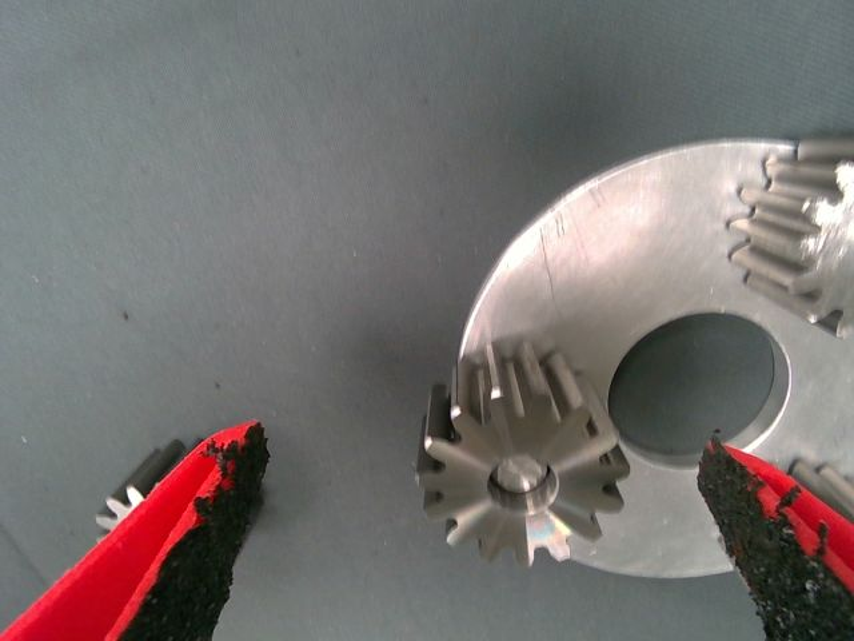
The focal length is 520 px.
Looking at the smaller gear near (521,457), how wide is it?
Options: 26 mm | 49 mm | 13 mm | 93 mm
49 mm
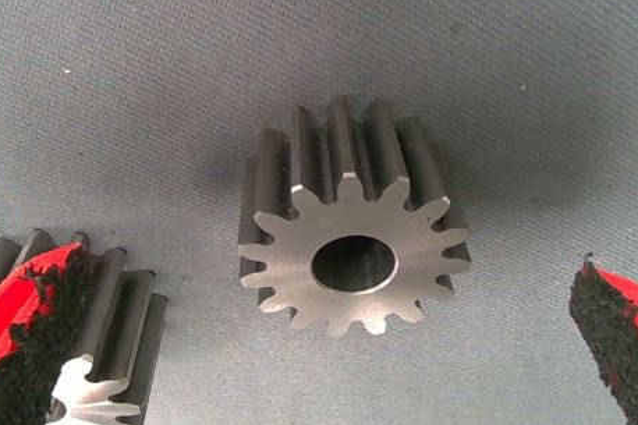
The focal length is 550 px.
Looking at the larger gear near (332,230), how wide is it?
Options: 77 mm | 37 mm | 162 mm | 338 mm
37 mm
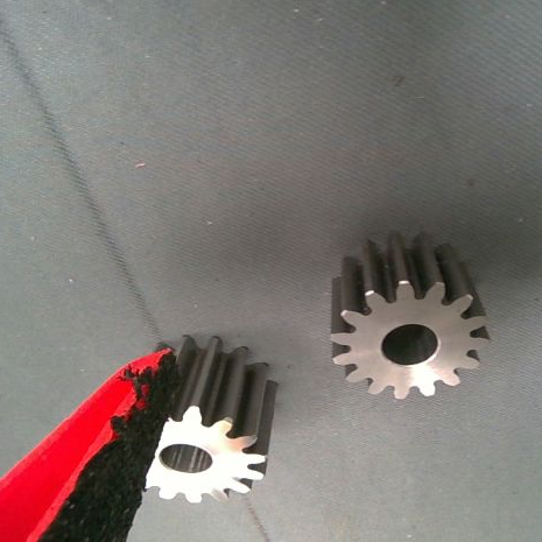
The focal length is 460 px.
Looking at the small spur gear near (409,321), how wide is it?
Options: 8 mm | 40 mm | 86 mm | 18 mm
40 mm
